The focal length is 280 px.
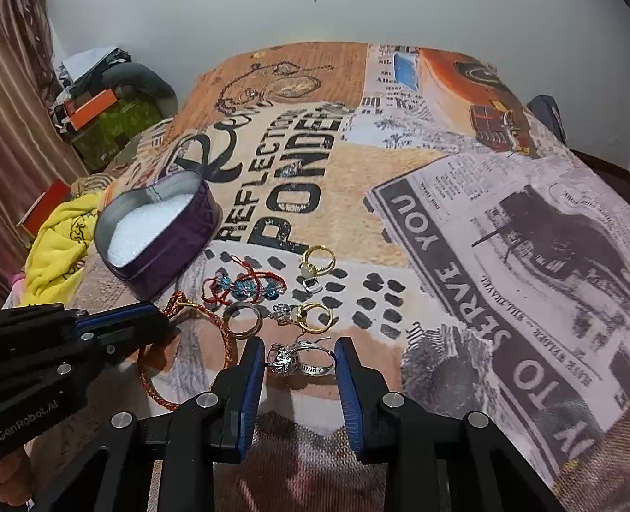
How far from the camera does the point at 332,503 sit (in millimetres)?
86

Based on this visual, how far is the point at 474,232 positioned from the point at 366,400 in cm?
14.5

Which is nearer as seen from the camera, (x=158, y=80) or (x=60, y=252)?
(x=60, y=252)

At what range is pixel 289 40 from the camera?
1111 millimetres

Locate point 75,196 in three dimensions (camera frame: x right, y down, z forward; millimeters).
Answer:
(-855, -239, 746)

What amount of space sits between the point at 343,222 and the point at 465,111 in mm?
388

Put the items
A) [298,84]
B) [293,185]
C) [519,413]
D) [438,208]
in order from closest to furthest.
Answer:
[519,413] → [438,208] → [293,185] → [298,84]

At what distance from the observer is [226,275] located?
0.576 ft

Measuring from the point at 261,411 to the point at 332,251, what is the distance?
0.345 ft

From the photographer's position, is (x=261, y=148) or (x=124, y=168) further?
(x=124, y=168)

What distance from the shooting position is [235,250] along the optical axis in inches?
7.28

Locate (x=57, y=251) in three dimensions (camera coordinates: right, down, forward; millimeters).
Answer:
(-476, -21, 368)

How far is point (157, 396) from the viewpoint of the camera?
121 millimetres

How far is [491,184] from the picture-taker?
0.609 feet

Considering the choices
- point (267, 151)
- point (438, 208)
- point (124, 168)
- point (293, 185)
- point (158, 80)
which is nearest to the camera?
point (438, 208)

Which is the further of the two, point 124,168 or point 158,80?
point 158,80

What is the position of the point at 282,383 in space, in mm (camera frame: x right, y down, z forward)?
(-15, 61, 127)

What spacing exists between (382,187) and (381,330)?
10.3 centimetres

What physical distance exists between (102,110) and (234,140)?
57.92 inches

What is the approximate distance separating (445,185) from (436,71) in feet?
1.61

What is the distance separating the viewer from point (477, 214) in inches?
6.97

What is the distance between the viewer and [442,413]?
0.11 meters

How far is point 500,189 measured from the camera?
0.18 meters
